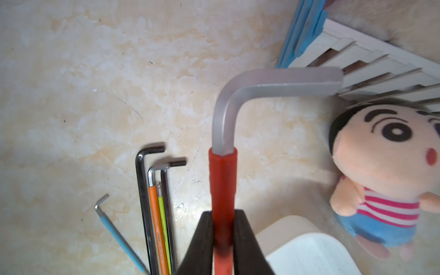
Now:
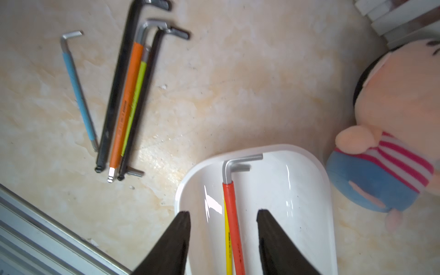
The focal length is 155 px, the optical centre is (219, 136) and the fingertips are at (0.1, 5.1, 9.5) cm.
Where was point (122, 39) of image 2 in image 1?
[138, 187]
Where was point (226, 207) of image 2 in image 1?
out of view
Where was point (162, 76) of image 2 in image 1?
[177, 198]
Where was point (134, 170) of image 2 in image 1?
out of view
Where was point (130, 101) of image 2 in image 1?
[161, 230]
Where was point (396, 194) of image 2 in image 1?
[397, 235]
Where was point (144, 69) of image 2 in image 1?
[162, 202]
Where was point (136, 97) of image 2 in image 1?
[165, 225]
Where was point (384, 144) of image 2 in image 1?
[369, 198]
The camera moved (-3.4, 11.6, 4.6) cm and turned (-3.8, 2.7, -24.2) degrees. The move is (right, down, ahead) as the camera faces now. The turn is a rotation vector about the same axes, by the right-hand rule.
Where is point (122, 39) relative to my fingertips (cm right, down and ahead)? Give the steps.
In image 1: (138, 187)
Lens distortion: small, but non-square pixels can throw off triangulation
Depth ≈ 19.9 cm
Right of the camera ≈ -12.6 cm
Down from the camera ≈ -11.7 cm
From the fingertips = (right, down, depth) - fingertips = (-12.6, -11.7, 19.9) - (0.1, 5.1, 9.5) = (-12.7, -16.8, 10.4) cm
Between the fingers? no
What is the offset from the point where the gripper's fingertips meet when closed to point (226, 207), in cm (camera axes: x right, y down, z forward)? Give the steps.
In image 1: out of view, so can't triangulate
Depth ≈ 19.4 cm
Right of the camera ≈ 0.9 cm
Down from the camera ≈ 8.3 cm
From the fingertips = (right, down, depth) - fingertips = (0.9, 8.3, 19.4) - (0.1, 5.1, 9.5) = (0.8, 3.2, 9.9) cm
Between the fingers? no
